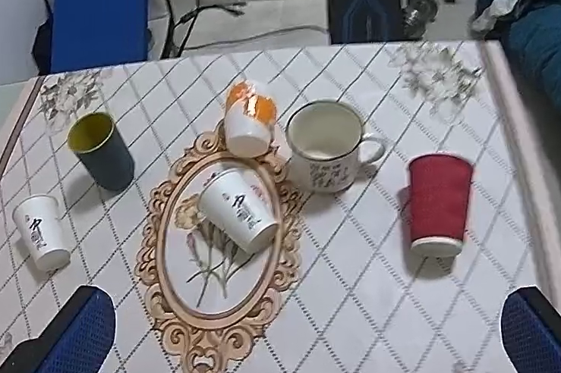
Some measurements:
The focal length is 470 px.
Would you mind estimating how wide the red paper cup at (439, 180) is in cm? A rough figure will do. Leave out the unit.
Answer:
7
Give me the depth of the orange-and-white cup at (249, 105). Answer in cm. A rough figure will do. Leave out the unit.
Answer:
62
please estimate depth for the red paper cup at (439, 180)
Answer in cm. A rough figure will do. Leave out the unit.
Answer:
52
